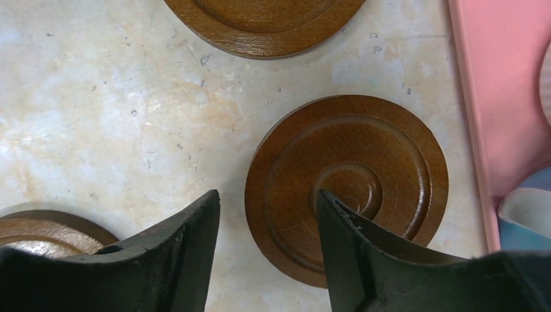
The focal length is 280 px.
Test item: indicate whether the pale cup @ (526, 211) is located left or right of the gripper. right
